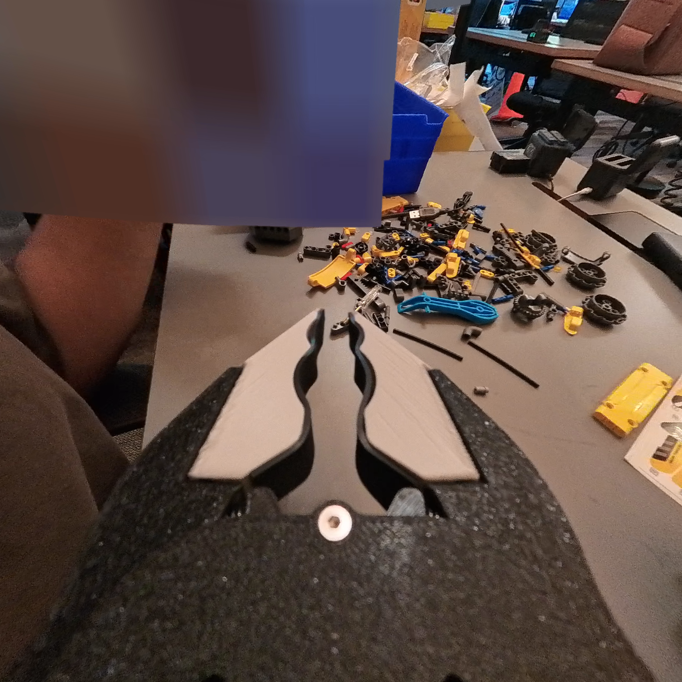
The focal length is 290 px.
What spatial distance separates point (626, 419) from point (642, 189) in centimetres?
324.3

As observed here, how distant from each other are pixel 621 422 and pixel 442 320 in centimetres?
15.3

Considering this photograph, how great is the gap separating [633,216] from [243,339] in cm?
61.4

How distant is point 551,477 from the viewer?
193 mm

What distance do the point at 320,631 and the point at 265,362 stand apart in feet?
0.232

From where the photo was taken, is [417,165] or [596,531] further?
[417,165]

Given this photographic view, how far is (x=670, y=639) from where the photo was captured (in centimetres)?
14.7

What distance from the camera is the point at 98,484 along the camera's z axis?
0.615 feet

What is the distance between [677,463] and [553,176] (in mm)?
531

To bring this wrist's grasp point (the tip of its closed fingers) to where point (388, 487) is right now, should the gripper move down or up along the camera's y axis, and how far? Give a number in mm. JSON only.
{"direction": "down", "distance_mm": 51}

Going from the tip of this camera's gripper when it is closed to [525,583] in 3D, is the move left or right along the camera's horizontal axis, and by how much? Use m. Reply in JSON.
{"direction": "right", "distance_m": 0.029}

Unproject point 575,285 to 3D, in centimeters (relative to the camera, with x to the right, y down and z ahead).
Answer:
(27.0, -6.4, 33.0)

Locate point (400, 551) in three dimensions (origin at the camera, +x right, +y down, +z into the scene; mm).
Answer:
(10, 36, 48)

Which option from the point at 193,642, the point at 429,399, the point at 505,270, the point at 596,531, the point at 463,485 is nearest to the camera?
the point at 193,642

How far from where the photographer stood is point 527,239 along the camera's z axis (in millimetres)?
368

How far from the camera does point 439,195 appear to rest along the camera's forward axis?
17.85 inches

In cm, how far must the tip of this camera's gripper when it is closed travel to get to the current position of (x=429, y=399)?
8.0

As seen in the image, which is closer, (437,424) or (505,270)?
(437,424)

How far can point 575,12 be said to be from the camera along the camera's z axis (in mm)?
2118

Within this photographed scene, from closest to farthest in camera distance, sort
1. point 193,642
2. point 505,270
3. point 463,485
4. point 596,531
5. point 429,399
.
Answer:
point 193,642 < point 463,485 < point 429,399 < point 596,531 < point 505,270

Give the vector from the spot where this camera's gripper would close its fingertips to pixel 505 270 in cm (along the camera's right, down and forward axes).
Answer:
(18.7, -6.5, 17.1)

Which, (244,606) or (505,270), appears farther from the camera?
(505,270)

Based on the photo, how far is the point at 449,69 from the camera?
52.6 centimetres

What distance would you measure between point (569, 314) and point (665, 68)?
209.0 centimetres

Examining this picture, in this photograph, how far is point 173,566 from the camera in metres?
0.046

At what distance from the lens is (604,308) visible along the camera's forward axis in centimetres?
29.0

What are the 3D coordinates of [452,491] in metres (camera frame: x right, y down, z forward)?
(0.024, 0.032, 0.061)
